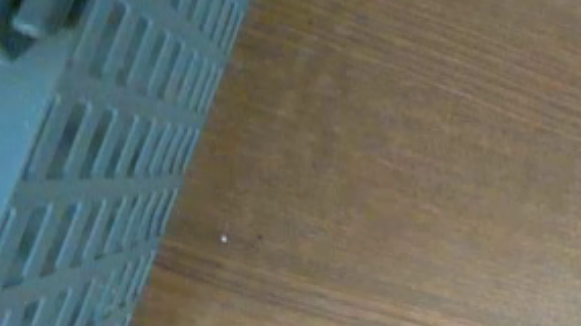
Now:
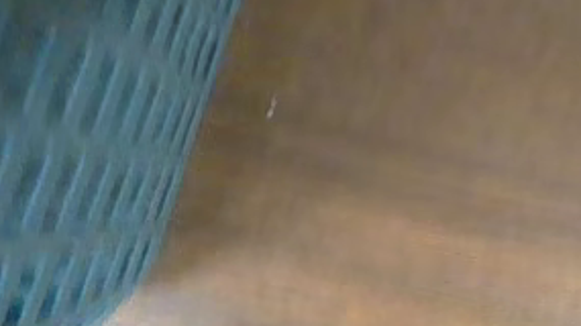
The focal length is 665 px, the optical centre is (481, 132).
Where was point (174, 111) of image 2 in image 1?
[127, 270]
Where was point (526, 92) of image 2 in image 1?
[464, 226]
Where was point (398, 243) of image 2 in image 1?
out of view
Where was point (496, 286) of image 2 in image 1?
out of view
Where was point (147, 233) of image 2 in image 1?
out of view
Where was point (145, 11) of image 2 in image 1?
[96, 231]
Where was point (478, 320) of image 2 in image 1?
out of view
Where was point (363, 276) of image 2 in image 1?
out of view
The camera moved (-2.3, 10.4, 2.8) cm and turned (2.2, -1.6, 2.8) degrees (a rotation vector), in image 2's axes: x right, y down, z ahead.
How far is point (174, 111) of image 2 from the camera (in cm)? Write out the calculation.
Same point in image 1: (127, 270)
Lens distortion: small
With the camera's turn undone = (127, 270) rotated by (-2.2, 1.6, -2.8) degrees = (155, 311)
Shift in y = 311 − 111 = 200 px
Pixels from centre = 311 − 132 = 179 px
Depth = (focal length × move down − pixels from centre × move ahead) / shift = (665 × 10.4 − 179 × 2.8) / 200 = (6916 − 501.2) / 200 = 6414.8 / 200 = 32.1 cm
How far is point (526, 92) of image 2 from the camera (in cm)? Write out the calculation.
Same point in image 1: (464, 226)
Lens distortion: small
With the camera's turn undone = (464, 226) rotated by (-2.2, 1.6, -2.8) degrees = (488, 252)
Shift in y = 252 − 92 = 160 px
Pixels from centre = 252 − 132 = 120 px
Depth = (focal length × move down − pixels from centre × move ahead) / shift = (665 × 10.4 − 120 × 2.8) / 160 = (6916 − 336) / 160 = 6580 / 160 = 41.1 cm
